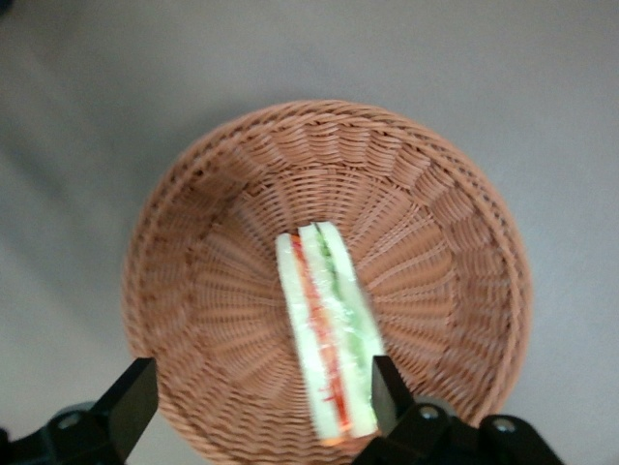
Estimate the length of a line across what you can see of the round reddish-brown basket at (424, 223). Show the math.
Physical span ≈ 28.5 cm
Opposite edges: (129, 339), (512, 222)
Apparent span = √((512 − 129)² + (339 − 222)²) = 400 px
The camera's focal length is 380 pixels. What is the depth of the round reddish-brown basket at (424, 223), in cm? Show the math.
Depth = focal length × physical span ÷ apparent span = 380 × 28.5 ÷ 400 = 27.1 cm
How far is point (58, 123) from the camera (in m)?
0.321
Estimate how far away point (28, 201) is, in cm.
33.5
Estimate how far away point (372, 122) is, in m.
0.244
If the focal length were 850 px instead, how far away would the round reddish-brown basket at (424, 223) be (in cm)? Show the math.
Depth = focal length × physical span ÷ apparent span = 850 × 28.5 ÷ 400 = 60.6 cm
